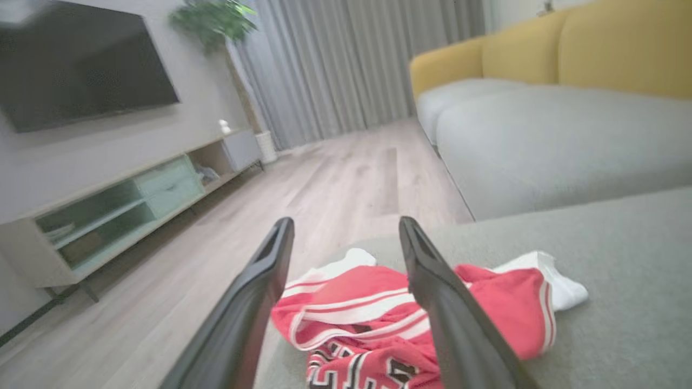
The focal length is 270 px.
Query: Who's farther from the camera here, the low cabinet located at (125,210) or the spot at (99,333)?
Result: low cabinet located at (125,210)
Query: Distance between the garment located at (367,319) and the spot at (285,182) please
(Unit: metres) No need to be exact. Number only.
Result: 2.1
Query: Depth to the TV located at (81,65), please. (Unit: metres) No need to be exact. Number only.
Result: 1.6
